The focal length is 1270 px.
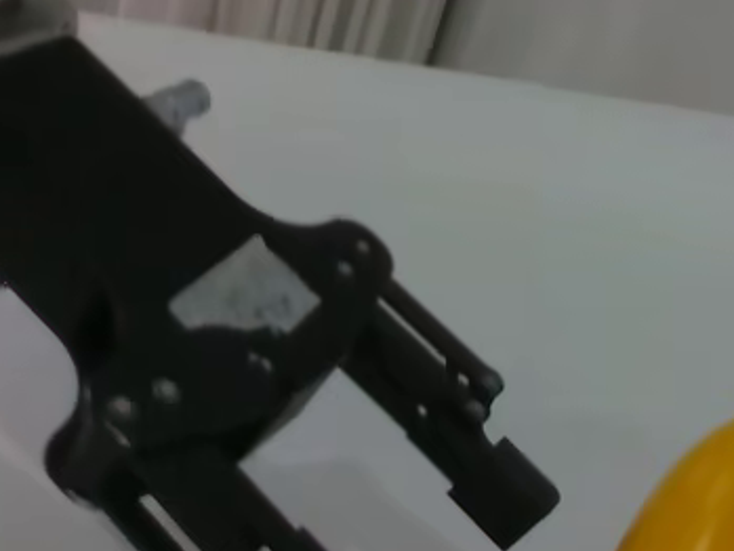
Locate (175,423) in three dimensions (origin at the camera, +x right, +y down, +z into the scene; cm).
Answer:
(-3.3, 2.6, 22.4)

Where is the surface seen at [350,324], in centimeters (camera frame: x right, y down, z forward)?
(-0.3, 1.0, 25.2)

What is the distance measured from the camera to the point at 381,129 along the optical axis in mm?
553

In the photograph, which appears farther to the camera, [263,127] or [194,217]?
[263,127]

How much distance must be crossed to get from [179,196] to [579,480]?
20.1 cm

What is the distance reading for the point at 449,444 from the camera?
10.85 inches

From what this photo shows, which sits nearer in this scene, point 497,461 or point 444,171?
point 497,461

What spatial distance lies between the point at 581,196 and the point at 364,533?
0.233m

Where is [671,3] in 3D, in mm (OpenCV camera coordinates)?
(315, -282, 1303)

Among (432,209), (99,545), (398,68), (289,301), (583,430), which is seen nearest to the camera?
(289,301)

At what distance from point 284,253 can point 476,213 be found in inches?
10.64

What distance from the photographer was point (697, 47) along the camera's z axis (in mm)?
1245

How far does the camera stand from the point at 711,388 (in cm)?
46.4

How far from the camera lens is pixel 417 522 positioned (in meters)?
0.375

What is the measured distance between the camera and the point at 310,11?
77.86 inches

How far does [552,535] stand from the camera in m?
0.384

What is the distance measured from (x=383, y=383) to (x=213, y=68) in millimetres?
312

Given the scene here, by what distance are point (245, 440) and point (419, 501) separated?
0.518 ft

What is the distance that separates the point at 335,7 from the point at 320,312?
70.25 inches

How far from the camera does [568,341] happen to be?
0.465 m

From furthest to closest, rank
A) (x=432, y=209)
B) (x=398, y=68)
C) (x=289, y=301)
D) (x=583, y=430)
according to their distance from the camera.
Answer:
(x=398, y=68) → (x=432, y=209) → (x=583, y=430) → (x=289, y=301)

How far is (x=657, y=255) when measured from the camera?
52.7 cm

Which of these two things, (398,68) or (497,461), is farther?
(398,68)
